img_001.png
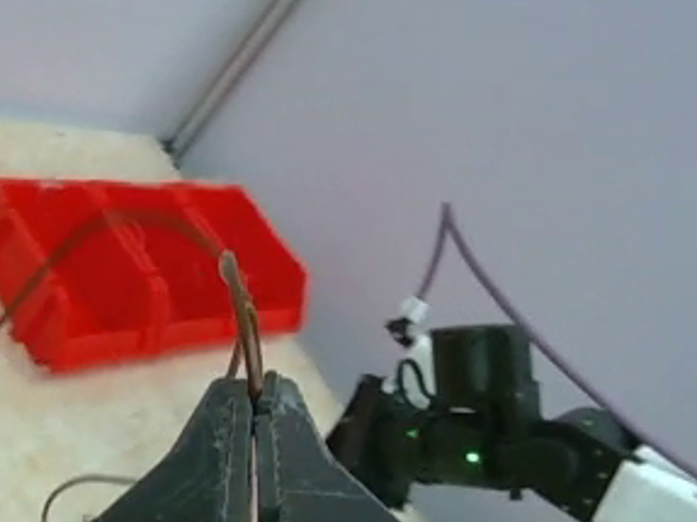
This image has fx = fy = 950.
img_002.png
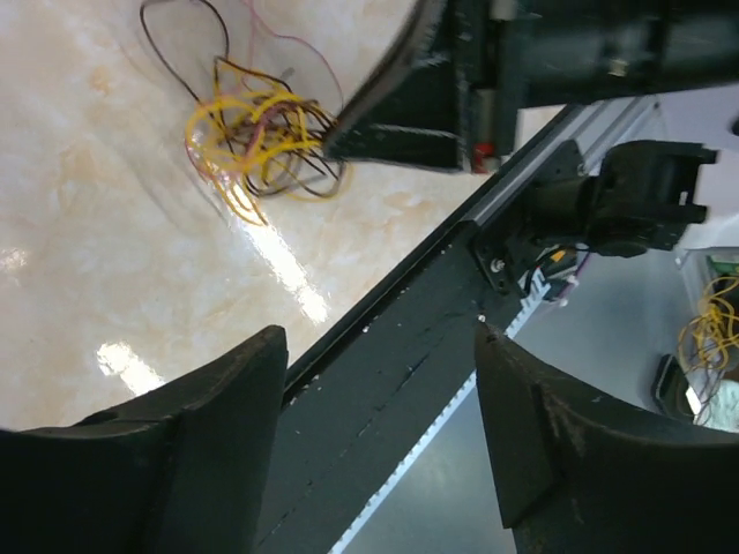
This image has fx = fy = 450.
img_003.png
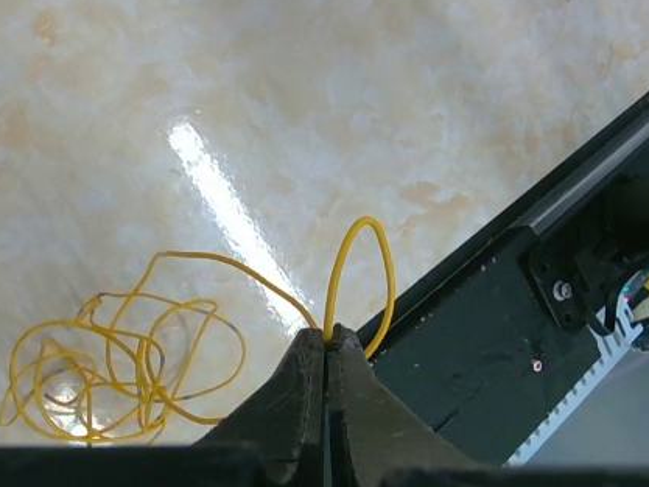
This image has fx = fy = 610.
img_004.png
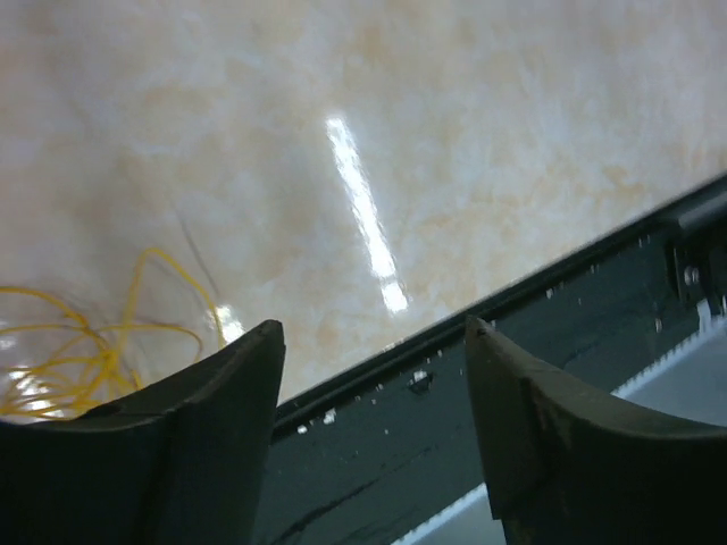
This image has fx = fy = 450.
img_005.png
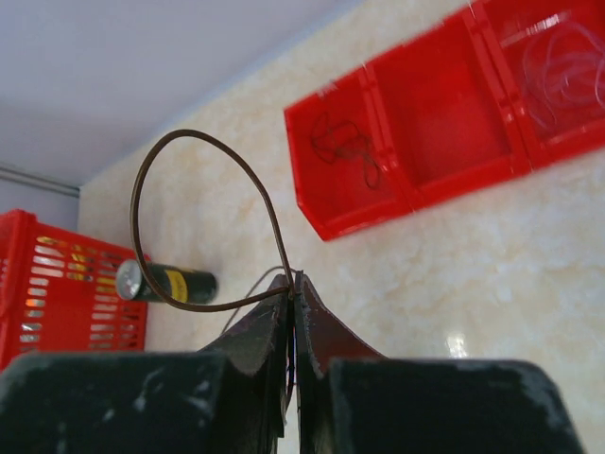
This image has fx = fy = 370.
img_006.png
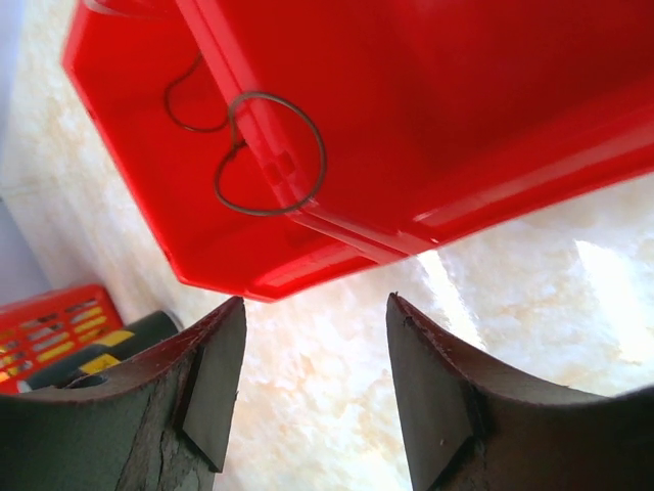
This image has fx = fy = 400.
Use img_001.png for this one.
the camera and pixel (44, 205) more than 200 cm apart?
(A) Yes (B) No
(B) No

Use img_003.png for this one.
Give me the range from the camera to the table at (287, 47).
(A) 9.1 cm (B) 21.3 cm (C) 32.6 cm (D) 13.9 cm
(C) 32.6 cm

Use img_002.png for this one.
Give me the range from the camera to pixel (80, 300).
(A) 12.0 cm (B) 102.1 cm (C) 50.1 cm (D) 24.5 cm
(D) 24.5 cm

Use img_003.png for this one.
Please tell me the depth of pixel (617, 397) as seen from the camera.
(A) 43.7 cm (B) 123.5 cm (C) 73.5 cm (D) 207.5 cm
(A) 43.7 cm

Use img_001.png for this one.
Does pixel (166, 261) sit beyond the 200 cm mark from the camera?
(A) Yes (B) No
(B) No

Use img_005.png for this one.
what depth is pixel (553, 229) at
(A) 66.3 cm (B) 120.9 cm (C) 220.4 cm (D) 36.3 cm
(D) 36.3 cm

